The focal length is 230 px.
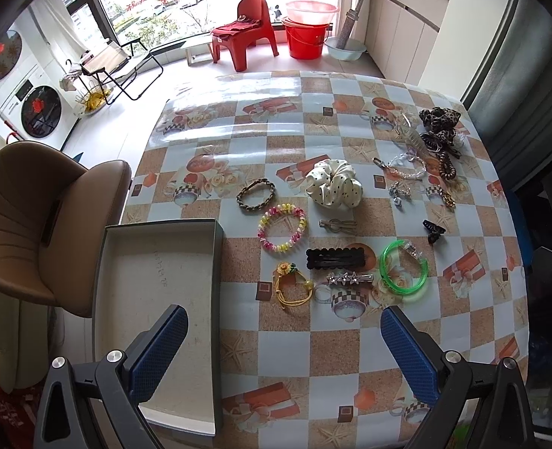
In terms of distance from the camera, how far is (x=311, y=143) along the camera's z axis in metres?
0.390

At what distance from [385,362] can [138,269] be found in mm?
390

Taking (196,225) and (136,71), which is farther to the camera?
(136,71)

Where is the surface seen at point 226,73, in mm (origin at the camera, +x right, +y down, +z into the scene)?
(-377, -1130, 1442)

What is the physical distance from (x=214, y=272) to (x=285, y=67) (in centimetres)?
165.8

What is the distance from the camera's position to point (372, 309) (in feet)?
0.912

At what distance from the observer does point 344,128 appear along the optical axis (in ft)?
1.320

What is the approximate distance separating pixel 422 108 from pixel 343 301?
472 millimetres

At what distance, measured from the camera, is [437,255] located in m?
0.298

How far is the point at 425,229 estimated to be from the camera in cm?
31.6

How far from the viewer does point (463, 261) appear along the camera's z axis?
0.289 metres

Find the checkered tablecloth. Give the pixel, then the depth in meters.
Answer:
[319,352], 0.262 meters

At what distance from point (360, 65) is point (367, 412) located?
1.958 m

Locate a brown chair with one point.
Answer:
(37, 224)

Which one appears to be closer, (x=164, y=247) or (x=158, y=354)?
(x=158, y=354)

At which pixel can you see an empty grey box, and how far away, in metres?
[157,284], 0.306 metres

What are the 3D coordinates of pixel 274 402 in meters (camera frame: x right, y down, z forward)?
(-0.004, 0.231, 0.239)

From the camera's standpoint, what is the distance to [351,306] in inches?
11.11

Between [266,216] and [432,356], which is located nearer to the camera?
[432,356]

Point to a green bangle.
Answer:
(405, 277)

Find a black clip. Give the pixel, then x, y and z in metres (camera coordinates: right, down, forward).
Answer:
(335, 259), at (0.081, 0.046, 0.305)

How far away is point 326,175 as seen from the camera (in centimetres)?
31.6

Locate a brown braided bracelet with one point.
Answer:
(255, 196)
